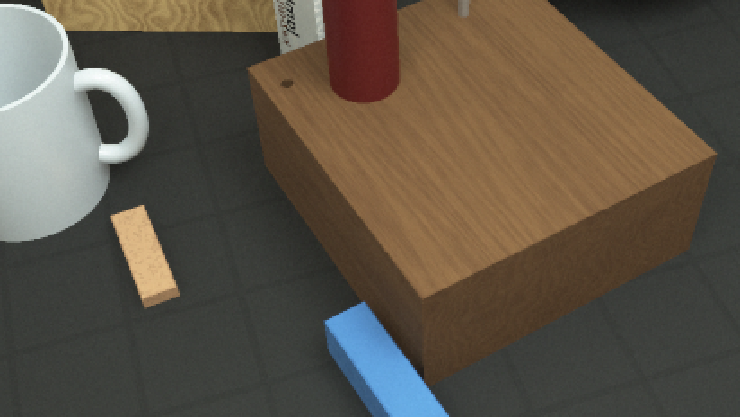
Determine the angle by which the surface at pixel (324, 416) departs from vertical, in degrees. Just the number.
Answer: 90
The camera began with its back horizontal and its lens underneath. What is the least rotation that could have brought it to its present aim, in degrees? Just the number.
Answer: 42
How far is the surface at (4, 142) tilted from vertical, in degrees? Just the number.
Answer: 1
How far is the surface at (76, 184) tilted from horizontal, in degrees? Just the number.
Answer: 88
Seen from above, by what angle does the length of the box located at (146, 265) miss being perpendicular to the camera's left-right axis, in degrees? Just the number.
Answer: 20
